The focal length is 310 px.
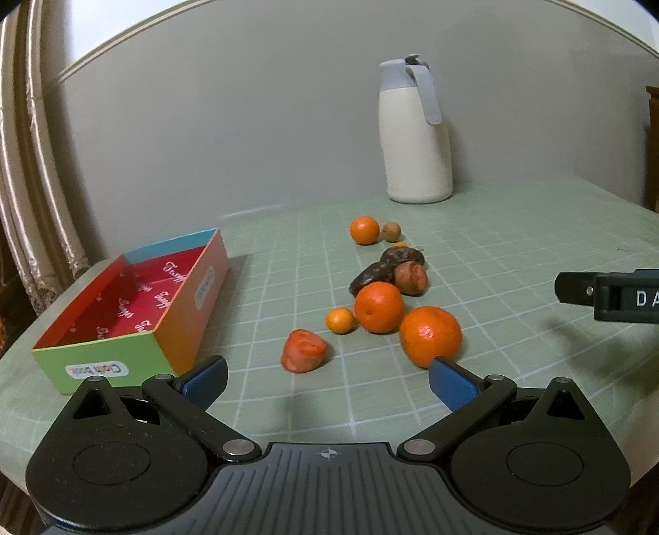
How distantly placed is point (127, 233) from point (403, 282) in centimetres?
71.2

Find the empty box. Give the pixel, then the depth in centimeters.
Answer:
(136,304), 36.5 centimeters

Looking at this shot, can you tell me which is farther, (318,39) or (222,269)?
(318,39)

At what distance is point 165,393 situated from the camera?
8.3 centimetres

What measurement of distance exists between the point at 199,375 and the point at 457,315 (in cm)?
21.3

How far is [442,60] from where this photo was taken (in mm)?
512

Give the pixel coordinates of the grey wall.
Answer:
[231, 123]

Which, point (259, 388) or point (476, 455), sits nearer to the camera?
point (476, 455)

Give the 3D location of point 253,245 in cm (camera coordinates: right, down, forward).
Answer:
(-12.2, -6.1, 48.8)

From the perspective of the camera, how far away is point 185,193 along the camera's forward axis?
63.2 centimetres

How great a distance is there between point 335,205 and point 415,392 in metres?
0.486

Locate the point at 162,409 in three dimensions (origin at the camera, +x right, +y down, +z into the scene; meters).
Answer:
(-0.049, 0.037, 0.075)

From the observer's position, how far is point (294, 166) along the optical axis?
62.1 cm

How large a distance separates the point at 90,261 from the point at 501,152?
1118mm

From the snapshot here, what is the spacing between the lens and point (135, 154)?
577mm

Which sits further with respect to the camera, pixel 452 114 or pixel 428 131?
pixel 452 114

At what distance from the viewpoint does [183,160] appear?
1.957ft

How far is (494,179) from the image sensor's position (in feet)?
2.098

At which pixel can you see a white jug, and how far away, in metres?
[414,136], 0.471 metres

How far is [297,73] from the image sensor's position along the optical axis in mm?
528

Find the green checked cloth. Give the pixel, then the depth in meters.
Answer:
(515,255), 0.317 meters

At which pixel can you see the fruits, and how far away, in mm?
[379,306], 230 mm
